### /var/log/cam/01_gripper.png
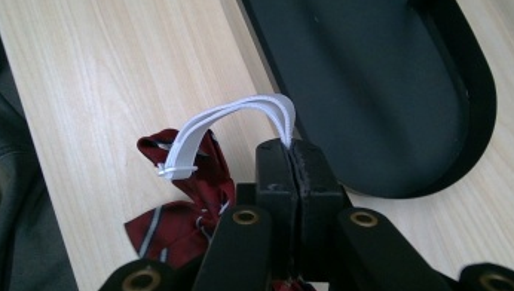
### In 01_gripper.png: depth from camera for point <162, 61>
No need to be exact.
I'd estimate 0.27 metres.

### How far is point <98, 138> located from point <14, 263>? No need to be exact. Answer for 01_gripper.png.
~0.18 metres

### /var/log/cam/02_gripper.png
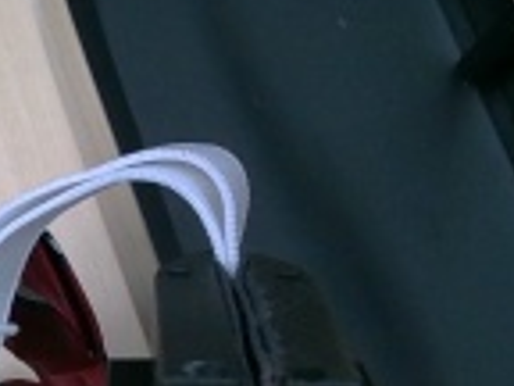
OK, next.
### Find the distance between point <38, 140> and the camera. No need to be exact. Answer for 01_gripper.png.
0.26 metres from the camera.

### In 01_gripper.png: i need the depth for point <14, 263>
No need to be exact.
Somewhere near 0.32 metres.

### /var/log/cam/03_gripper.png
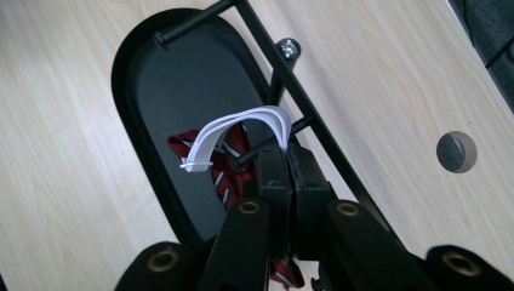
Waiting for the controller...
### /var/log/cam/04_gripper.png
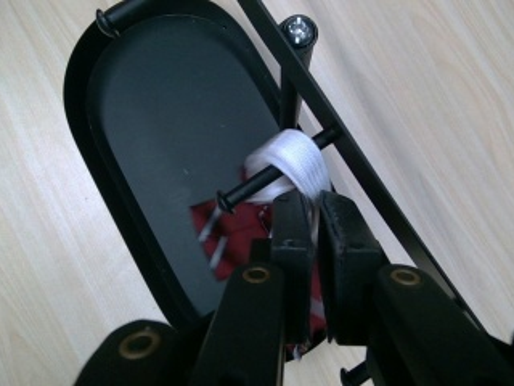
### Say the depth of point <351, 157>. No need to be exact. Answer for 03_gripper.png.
That's 0.30 metres.

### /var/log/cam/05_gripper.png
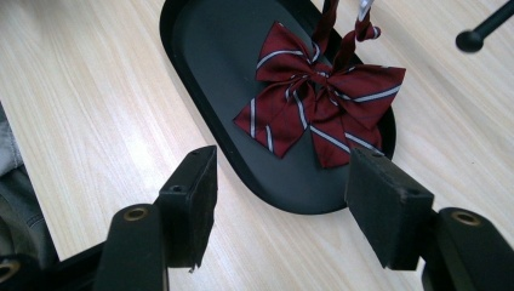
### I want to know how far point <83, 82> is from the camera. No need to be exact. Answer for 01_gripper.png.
Depth: 0.27 metres.

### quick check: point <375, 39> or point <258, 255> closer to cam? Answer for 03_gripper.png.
Should be point <258, 255>.

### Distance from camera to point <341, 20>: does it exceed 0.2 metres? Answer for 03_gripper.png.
yes

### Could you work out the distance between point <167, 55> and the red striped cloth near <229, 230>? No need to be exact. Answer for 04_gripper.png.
About 0.16 metres.

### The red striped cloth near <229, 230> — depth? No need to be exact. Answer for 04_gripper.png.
It's 0.28 metres away.

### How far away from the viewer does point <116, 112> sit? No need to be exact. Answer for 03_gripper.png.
0.30 metres or so.

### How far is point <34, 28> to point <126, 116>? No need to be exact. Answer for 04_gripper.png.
Just about 0.11 metres.

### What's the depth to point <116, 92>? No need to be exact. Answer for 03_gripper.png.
0.30 metres, roughly.

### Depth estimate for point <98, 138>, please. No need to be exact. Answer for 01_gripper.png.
The camera is 0.26 metres from point <98, 138>.

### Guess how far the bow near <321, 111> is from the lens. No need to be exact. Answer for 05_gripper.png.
0.25 metres or so.

